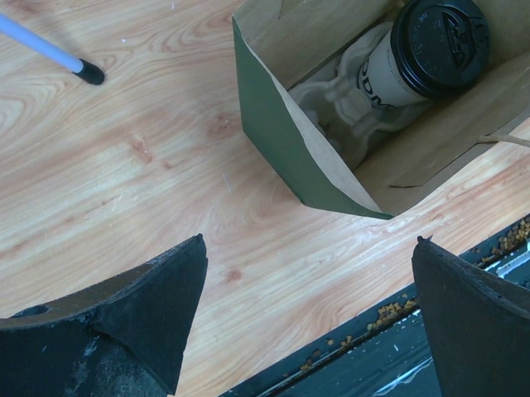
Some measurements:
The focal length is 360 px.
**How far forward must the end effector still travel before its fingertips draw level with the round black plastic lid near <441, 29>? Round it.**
roughly 22 cm

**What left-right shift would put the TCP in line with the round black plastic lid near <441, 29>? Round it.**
right: 11 cm

